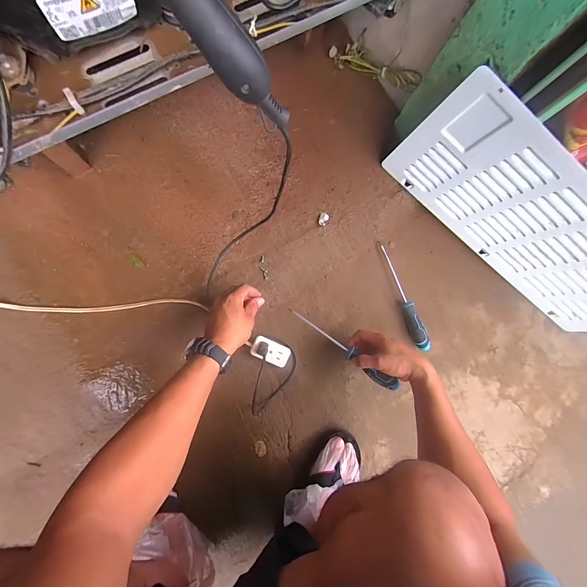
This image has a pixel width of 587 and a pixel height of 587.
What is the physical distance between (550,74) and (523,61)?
0.037m

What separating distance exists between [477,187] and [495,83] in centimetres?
18.3

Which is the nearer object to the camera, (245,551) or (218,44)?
(218,44)

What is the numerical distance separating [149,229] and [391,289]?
1.756 ft

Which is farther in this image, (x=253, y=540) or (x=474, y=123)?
(x=253, y=540)

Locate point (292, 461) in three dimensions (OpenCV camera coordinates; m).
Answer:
(-0.001, 0.361, 0.629)

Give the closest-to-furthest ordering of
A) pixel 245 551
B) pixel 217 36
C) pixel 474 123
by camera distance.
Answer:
pixel 217 36
pixel 474 123
pixel 245 551

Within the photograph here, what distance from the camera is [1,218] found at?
55.3 cm

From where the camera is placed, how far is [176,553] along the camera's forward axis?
498mm

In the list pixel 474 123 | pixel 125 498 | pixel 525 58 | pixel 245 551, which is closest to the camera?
pixel 125 498

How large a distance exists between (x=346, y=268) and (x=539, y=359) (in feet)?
1.734

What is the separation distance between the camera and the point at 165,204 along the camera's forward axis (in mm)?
602

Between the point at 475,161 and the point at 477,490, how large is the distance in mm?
506

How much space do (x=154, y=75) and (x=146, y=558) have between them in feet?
2.140

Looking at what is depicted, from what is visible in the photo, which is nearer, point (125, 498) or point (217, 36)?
point (217, 36)

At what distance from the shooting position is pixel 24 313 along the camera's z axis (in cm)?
55.8

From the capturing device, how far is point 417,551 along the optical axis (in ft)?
0.800

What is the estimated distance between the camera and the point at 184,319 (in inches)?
23.11

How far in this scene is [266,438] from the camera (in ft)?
2.059

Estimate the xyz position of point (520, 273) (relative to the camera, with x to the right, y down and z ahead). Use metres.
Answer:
(0.505, -0.044, 0.649)

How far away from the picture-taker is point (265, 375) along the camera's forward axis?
0.631m

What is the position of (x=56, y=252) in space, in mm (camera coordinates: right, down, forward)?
(-463, -79, 570)

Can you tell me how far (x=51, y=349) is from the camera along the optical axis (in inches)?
22.13
